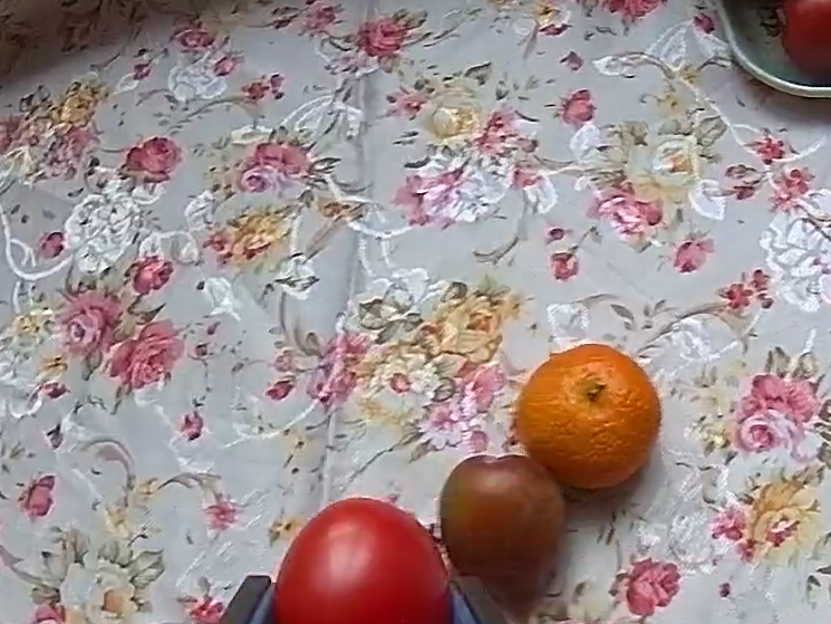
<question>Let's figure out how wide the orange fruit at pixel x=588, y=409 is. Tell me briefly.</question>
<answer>Around 0.039 m, I'd say.</answer>
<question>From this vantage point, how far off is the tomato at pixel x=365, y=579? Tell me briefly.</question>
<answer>Roughly 0.118 m.</answer>
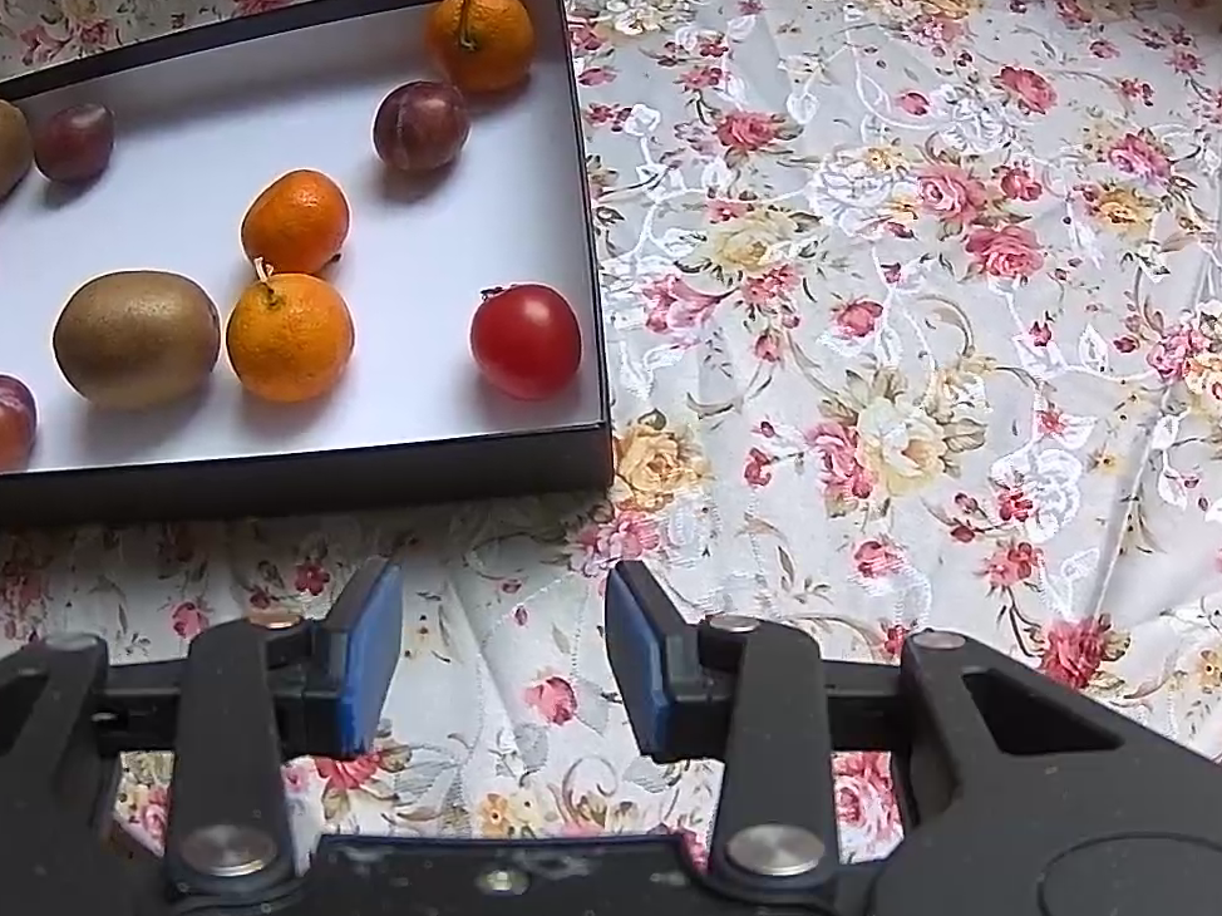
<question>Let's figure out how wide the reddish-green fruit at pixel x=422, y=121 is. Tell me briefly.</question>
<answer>Around 0.035 m, I'd say.</answer>
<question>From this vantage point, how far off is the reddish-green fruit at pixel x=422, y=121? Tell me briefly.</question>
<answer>Roughly 0.333 m.</answer>
